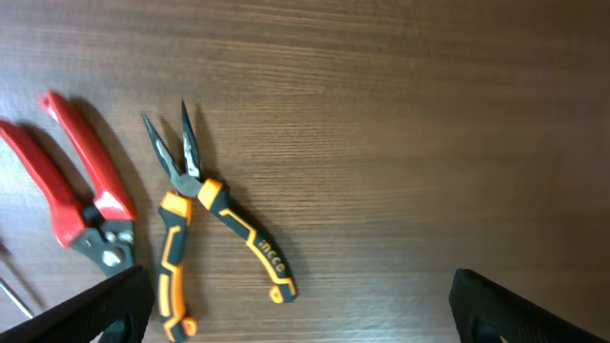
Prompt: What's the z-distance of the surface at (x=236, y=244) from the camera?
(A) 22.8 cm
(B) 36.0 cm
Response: (A) 22.8 cm

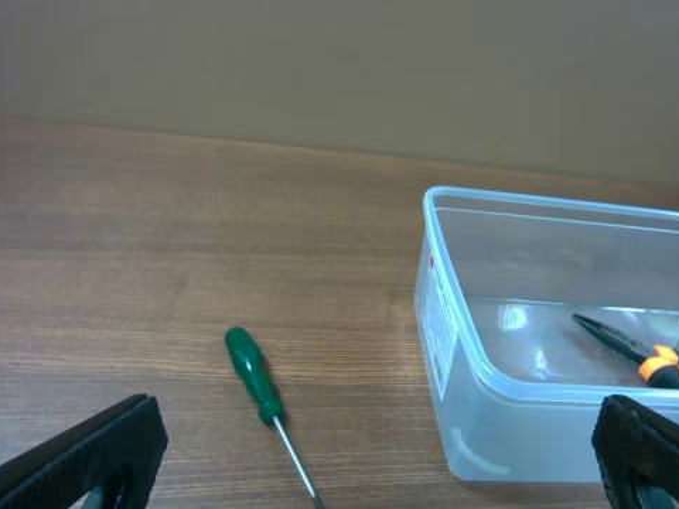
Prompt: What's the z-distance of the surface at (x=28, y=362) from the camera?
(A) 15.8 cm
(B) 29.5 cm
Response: (B) 29.5 cm

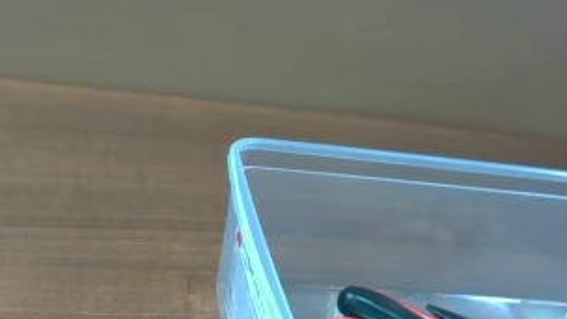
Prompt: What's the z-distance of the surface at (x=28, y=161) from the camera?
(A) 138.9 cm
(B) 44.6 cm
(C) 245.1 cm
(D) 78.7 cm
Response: (B) 44.6 cm

